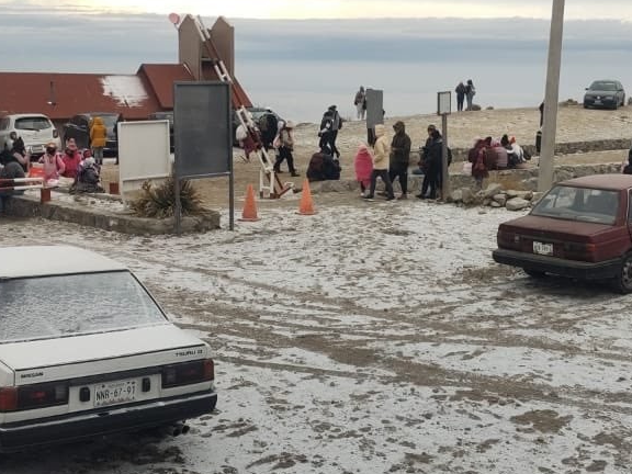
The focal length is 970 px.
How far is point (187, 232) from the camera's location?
17.4 metres

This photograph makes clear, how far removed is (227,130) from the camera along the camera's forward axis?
16985mm

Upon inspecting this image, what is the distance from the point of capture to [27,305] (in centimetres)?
724

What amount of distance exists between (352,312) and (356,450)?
4.40 metres

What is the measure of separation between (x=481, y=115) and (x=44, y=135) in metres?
18.9

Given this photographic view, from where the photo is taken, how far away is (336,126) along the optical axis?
91.9ft

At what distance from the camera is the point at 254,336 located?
35.3ft

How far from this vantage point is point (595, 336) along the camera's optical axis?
415 inches

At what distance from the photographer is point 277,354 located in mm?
10034

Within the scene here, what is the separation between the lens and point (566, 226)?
12292 millimetres

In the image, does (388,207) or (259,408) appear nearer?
(259,408)

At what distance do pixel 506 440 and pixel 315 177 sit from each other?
15.8 metres

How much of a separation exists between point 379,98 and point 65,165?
992cm

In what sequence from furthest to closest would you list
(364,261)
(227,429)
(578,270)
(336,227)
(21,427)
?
(336,227) > (364,261) > (578,270) > (227,429) > (21,427)

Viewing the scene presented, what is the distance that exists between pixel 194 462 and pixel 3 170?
14.7 m

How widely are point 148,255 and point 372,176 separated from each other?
21.2 ft

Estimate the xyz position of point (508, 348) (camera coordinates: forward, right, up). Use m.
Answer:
(10.14, 2.04, -1.18)

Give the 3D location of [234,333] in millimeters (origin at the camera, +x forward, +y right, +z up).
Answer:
(10920, -885, -1055)

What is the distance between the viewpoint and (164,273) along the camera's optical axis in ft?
46.6

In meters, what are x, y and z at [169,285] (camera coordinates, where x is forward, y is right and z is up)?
(13.39, -1.95, -0.65)

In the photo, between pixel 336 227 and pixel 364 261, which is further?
pixel 336 227

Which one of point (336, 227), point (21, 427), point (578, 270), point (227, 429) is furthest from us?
point (336, 227)
